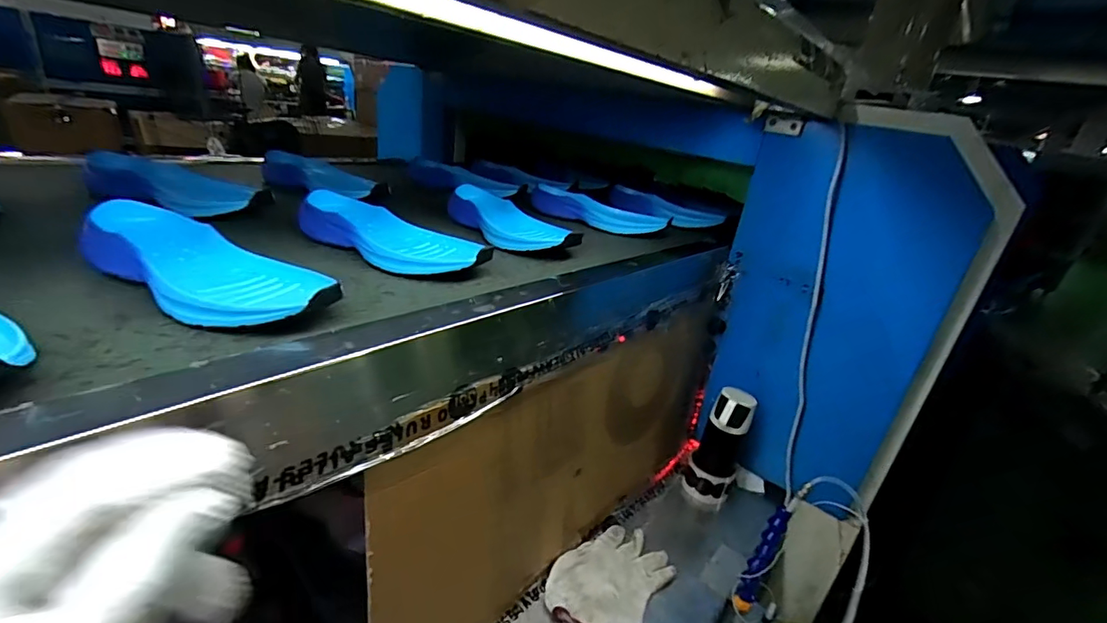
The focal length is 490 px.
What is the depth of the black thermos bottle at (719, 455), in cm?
85.5
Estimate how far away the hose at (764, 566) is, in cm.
66.4
